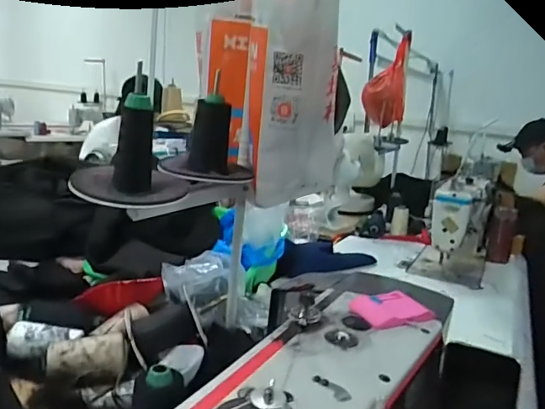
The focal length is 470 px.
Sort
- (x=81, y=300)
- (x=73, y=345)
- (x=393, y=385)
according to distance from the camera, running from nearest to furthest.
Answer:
(x=393, y=385)
(x=73, y=345)
(x=81, y=300)

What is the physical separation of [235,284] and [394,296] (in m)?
0.355

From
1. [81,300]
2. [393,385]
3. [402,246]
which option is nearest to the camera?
[393,385]

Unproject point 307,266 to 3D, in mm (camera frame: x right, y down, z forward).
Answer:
(91, 161, 1224)

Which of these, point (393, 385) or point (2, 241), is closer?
point (393, 385)

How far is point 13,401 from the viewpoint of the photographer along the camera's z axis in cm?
59.4

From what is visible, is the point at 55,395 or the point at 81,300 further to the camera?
the point at 81,300

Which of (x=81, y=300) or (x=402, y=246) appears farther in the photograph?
(x=402, y=246)

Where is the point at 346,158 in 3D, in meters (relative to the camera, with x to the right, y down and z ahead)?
(0.251, -0.154, 1.585)

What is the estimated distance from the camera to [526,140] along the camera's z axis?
2.112 metres

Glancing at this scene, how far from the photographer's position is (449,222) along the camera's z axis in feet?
3.842

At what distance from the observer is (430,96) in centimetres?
275.7

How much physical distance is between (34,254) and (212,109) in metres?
0.691

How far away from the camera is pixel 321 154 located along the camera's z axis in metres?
0.653

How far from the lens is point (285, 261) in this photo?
1.241 m

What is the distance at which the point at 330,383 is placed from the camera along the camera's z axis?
1.059 feet

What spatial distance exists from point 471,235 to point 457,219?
92 mm

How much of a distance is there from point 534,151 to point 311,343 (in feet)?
6.777

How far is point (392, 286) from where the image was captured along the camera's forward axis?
1.676ft

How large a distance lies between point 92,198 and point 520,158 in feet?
7.094

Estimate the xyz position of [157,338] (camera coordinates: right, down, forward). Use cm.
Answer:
(-17.1, 20.0, 70.2)

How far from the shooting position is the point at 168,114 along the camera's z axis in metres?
1.325

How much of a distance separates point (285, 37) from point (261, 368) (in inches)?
15.14
